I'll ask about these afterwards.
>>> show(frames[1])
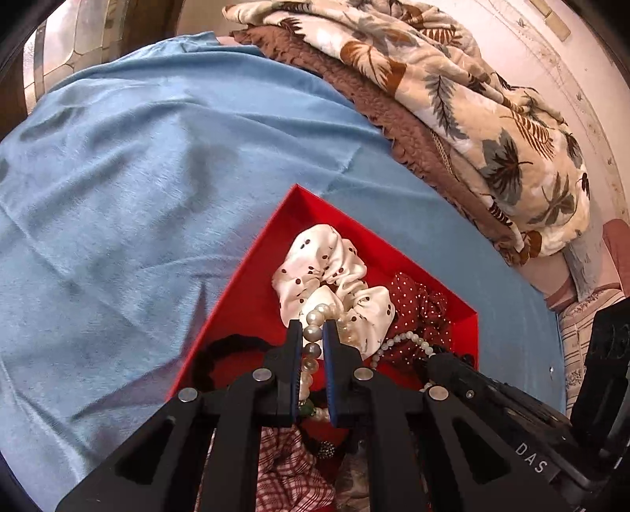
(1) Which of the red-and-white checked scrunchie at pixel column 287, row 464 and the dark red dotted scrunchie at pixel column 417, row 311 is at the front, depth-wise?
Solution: the red-and-white checked scrunchie
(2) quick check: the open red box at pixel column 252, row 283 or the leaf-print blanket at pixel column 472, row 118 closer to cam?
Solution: the open red box
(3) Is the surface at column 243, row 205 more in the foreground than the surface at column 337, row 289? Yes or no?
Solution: no
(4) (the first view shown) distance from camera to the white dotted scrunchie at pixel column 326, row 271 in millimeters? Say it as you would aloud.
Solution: one hundred fifty-nine millimetres
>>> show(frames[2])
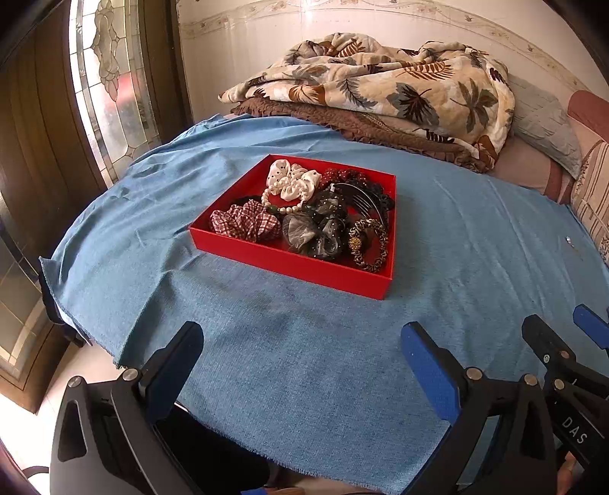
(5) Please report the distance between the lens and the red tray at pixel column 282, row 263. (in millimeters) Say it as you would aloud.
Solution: two hundred forty-two millimetres
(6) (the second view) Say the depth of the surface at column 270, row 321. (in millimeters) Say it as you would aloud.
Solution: two hundred eleven millimetres
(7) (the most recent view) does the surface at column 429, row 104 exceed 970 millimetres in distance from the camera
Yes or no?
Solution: no
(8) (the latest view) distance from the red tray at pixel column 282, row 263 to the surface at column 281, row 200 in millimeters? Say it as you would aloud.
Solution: one hundred forty-one millimetres
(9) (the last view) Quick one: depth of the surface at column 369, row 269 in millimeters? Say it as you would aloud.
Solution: two hundred forty-one millimetres
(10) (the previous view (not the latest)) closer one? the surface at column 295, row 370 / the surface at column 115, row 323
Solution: the surface at column 295, row 370
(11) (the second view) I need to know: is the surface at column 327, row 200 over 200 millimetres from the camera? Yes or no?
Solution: yes
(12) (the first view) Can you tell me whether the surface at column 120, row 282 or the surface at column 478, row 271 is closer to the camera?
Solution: the surface at column 120, row 282
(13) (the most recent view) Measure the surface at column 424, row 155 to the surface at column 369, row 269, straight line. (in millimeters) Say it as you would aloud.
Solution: four hundred ninety-six millimetres
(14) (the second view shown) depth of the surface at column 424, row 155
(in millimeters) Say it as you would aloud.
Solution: five hundred forty millimetres
